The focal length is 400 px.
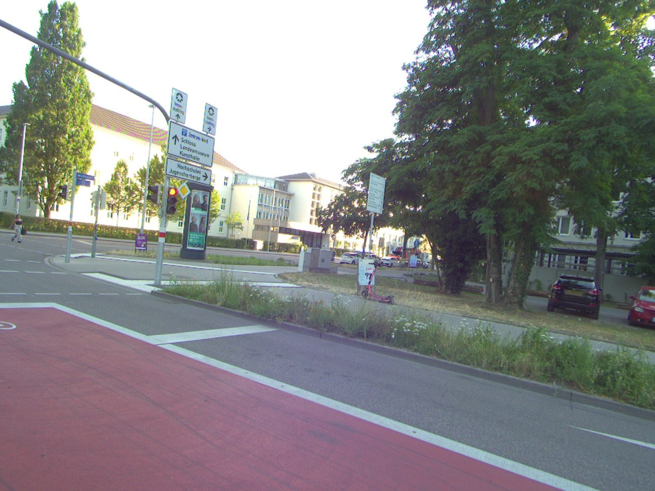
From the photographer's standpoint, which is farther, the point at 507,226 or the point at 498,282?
the point at 507,226

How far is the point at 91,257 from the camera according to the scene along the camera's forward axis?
19.4 meters

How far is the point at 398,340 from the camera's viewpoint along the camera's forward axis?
7.73 m

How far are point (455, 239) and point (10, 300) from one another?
1738cm

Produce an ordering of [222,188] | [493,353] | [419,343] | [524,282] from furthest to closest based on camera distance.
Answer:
[222,188], [524,282], [419,343], [493,353]

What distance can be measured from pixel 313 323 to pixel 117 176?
43.9 m

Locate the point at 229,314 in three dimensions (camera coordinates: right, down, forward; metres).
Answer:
(-2.30, 1.54, 9.26)

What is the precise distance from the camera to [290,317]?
8.89 meters

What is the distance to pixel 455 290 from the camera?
68.3ft

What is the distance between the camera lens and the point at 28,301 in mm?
7440

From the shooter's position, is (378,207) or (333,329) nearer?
(333,329)

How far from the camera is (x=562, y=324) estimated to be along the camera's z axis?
1300cm

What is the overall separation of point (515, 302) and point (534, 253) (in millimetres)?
1910

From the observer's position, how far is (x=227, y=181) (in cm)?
7517

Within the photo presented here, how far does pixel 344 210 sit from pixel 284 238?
1028 inches

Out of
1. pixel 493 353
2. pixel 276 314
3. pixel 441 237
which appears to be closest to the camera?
pixel 493 353

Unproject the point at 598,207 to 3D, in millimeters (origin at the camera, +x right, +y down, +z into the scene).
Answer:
(8416, -1127, 13028)

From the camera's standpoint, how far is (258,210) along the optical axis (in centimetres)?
7396

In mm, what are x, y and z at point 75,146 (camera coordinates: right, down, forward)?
(-23850, -8995, 37330)

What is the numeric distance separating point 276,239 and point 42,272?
5216 centimetres

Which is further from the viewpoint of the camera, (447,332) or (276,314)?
(276,314)

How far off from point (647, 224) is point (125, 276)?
2901 centimetres

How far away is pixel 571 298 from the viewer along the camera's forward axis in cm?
1701
